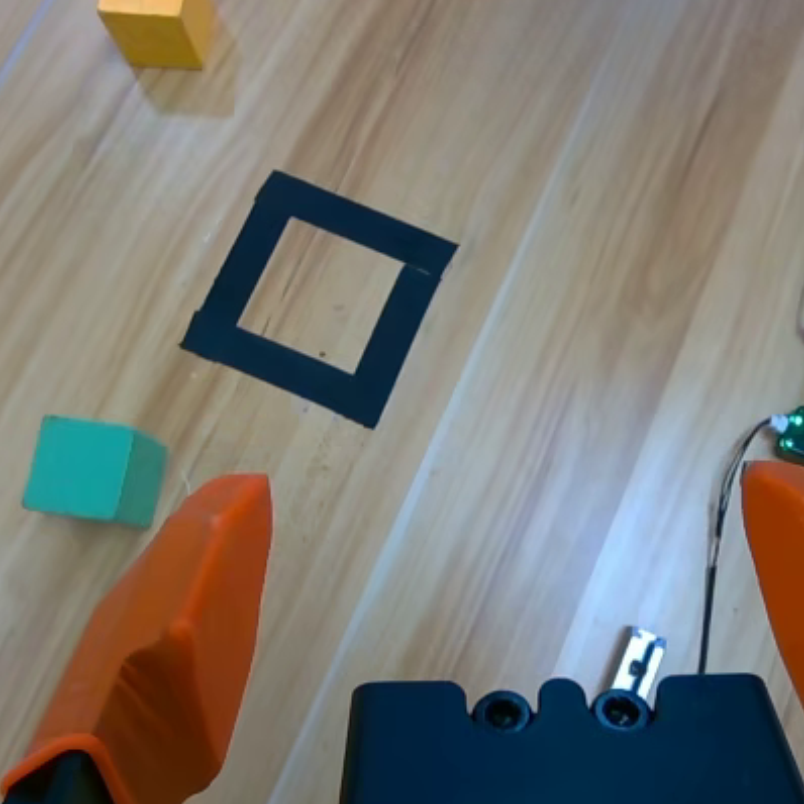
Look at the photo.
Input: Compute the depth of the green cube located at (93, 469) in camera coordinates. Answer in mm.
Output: The green cube located at (93, 469) is at a depth of 330 mm.
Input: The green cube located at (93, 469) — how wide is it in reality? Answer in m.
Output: Edge to edge, the green cube located at (93, 469) spans 0.055 m.
